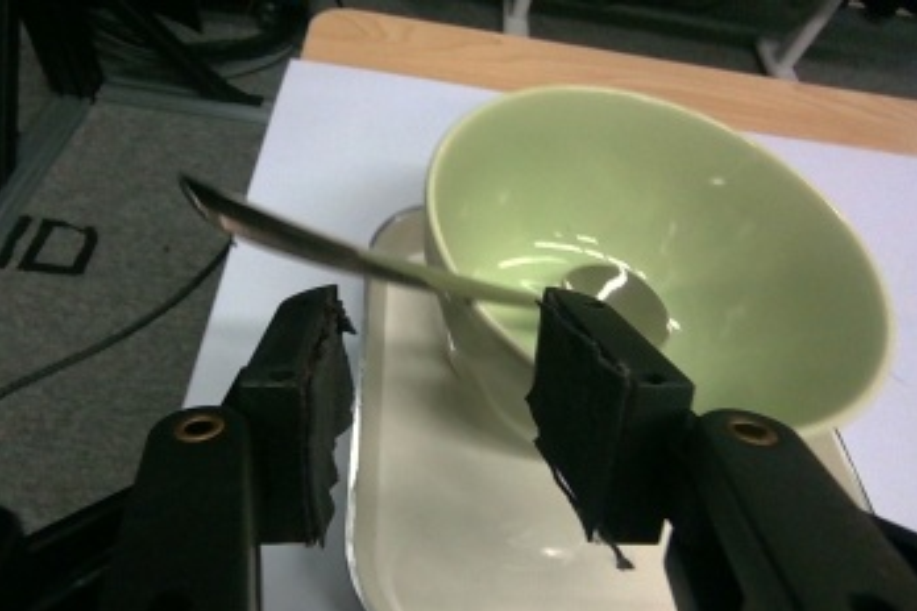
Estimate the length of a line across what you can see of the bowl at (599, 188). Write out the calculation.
True span ≈ 12.0 cm
Edges: (456, 125), (885, 367)
Span in pixels = sqrt((885 - 456)^2 + (367 - 125)^2) = 493 px
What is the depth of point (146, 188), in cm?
105.9
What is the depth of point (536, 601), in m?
0.15
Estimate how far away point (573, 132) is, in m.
0.19
